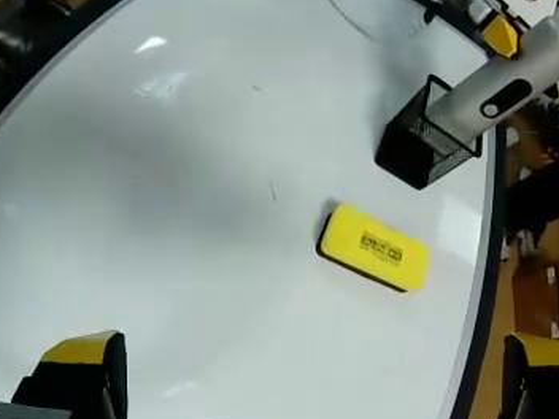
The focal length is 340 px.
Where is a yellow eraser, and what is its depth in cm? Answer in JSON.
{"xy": [361, 243], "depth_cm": 30.1}
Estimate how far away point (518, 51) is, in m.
0.223
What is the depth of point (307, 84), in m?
0.389
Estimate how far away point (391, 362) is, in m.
0.293
